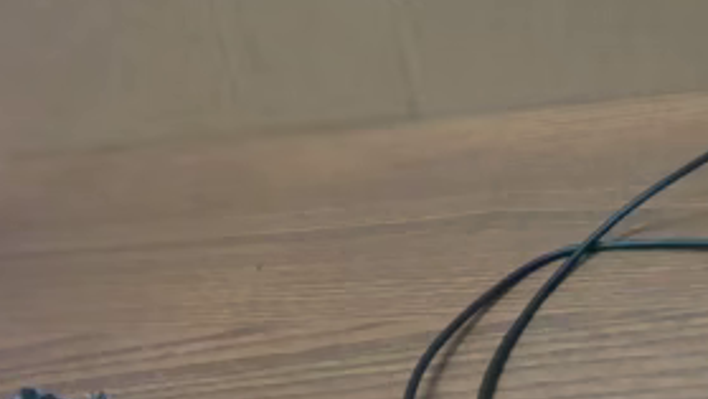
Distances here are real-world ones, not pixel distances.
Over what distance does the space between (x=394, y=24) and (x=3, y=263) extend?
0.318 m

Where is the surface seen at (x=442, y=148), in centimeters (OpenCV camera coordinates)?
(6.6, -3.7, 60.0)

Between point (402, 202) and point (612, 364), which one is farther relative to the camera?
point (402, 202)

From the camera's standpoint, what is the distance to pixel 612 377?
14.06 inches

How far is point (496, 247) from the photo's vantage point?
1.544 feet

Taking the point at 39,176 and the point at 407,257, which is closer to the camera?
the point at 407,257

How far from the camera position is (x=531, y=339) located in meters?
0.394

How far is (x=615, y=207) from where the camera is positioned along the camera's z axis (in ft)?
1.561

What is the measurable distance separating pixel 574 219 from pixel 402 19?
0.780 ft

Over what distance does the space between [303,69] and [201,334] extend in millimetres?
274

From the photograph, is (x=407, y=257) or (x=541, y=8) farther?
(x=541, y=8)

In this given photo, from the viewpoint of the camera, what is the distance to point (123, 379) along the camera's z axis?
1.493ft

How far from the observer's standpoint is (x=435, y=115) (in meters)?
0.661

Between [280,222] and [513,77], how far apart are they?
0.212 metres

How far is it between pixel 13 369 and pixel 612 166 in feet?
1.198

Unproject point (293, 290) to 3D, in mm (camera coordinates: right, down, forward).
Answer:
(-32, 51, 485)

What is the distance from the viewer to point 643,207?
0.469m

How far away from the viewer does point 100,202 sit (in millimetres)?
662

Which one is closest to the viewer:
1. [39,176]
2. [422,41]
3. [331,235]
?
[331,235]

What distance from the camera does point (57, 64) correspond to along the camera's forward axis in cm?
74.0

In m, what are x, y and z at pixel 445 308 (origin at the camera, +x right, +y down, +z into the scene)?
(0.049, 0.056, 0.433)

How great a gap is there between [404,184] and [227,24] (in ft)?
0.712

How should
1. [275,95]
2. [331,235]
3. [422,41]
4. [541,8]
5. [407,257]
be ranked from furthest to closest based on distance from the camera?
[275,95] → [422,41] → [541,8] → [331,235] → [407,257]
